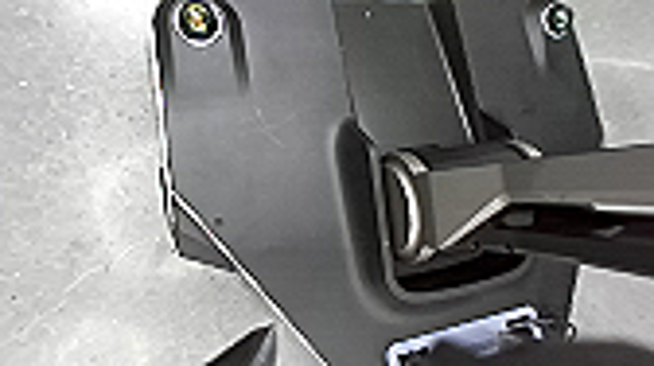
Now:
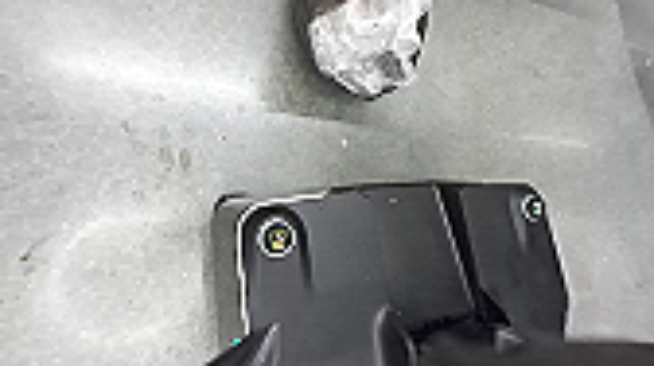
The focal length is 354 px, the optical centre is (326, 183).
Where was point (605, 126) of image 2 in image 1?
out of view
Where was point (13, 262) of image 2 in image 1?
out of view
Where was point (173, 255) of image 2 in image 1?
[129, 110]
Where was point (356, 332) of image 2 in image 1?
[305, 141]
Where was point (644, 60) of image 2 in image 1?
out of view
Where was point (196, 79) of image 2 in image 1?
out of view
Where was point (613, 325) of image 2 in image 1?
out of view
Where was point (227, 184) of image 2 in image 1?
hidden
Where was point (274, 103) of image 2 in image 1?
out of view
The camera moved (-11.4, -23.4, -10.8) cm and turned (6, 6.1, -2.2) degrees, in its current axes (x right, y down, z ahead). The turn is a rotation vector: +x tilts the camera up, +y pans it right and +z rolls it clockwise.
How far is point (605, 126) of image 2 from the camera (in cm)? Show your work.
Same point in image 1: out of view, so can't triangulate
Depth by eye ≈ 140.1 cm
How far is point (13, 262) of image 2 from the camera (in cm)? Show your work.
Same point in image 1: out of view, so can't triangulate
Depth by eye ≈ 64.0 cm
